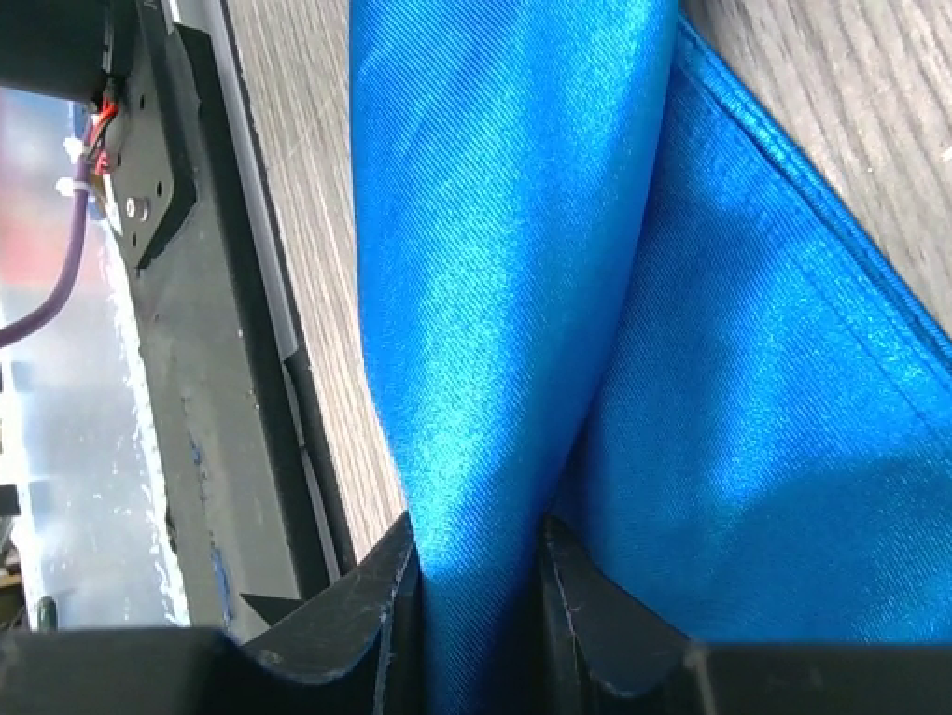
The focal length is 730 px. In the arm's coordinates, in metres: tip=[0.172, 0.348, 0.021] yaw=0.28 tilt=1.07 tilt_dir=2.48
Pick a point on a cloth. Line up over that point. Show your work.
Cloth: at (637, 331)
Spot straight below the gripper: (528, 528)
Error right in the image ≈ 0.034 m
Error up in the image ≈ 0.039 m
Image right, in the arm's axes = (cos(yaw), sin(yaw)) = (cos(0.28), sin(0.28)) = (0.961, 0.276)
Image up, in the arm's axes = (-sin(yaw), cos(yaw)) = (-0.276, 0.961)
Move = error right · image right + error up · image up = 0.034 · (0.961, 0.276) + 0.039 · (-0.276, 0.961) = (0.022, 0.047) m
Goal = tip + move = (0.172, 0.348) + (0.022, 0.047) = (0.194, 0.395) m
Length of the move = √(0.022² + 0.047²) = 0.052 m
Lined up already (within 0.02 m)? 0.052 ≥ 0.02, so no
